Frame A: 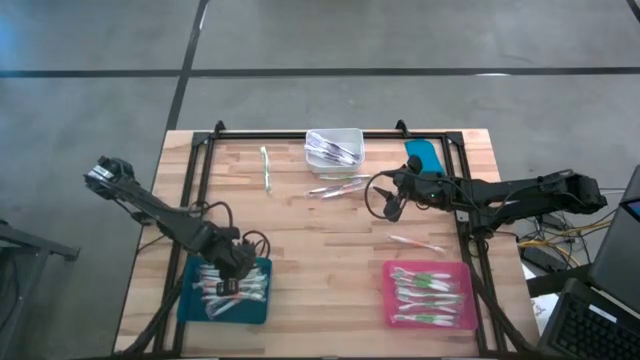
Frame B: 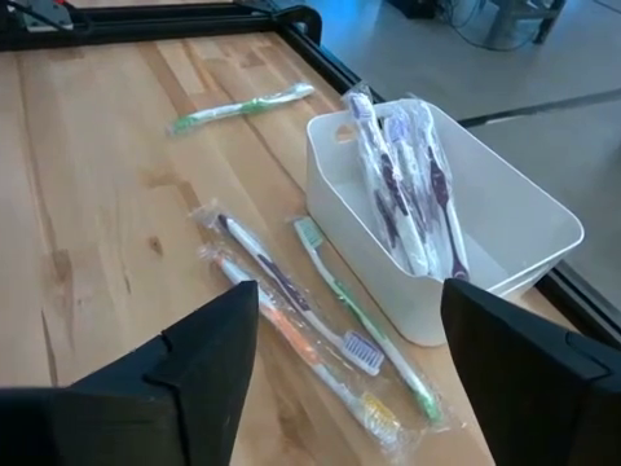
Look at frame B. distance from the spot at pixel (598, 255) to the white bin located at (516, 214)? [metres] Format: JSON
{"answer_m": 1.701}
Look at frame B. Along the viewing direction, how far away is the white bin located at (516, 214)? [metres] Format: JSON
{"answer_m": 0.334}
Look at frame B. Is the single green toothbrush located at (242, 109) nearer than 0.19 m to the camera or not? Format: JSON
{"answer": false}
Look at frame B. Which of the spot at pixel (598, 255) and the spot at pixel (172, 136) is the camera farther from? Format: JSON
{"answer": "spot at pixel (598, 255)"}
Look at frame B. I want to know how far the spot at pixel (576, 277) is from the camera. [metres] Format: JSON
{"answer_m": 0.350}
